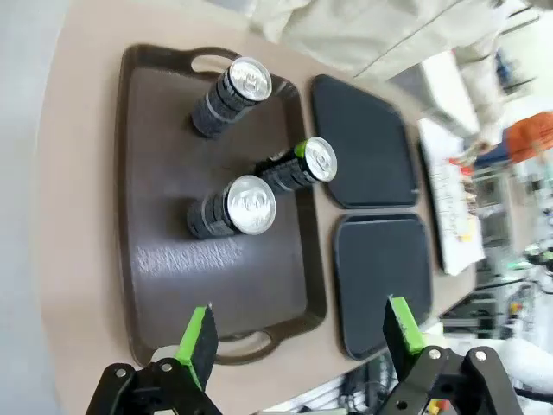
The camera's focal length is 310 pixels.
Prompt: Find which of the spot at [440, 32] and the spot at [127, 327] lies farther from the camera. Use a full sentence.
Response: Measured from the camera, the farther of the spot at [440, 32] and the spot at [127, 327] is the spot at [440, 32].

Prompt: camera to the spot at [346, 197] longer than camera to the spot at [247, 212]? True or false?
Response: True

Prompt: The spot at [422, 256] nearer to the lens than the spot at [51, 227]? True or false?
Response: False

